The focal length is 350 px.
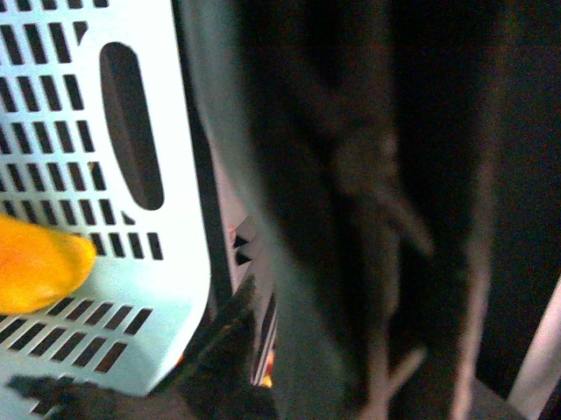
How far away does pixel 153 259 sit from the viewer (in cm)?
26.0

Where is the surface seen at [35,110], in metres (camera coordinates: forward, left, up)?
(0.226, 0.160, 0.068)

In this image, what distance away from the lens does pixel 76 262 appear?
0.808ft

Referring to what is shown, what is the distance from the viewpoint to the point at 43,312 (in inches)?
9.59

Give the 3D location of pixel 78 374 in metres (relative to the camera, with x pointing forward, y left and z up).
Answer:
(0.204, 0.119, -0.094)

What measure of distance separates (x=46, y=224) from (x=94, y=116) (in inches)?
3.74

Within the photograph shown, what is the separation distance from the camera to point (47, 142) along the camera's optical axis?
23.6cm

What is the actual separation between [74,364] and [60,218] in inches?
4.18

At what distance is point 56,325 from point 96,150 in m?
0.122

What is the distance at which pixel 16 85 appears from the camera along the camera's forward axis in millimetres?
220

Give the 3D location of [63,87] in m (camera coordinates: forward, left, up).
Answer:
(0.218, 0.136, 0.080)

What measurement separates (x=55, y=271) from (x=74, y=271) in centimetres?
1.2

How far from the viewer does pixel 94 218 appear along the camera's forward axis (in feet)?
0.835

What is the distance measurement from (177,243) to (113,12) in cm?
14.4

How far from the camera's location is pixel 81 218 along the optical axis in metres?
0.255

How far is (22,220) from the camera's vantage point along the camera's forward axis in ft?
0.839

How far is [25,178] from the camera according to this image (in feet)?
0.808

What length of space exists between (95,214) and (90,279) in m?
0.050
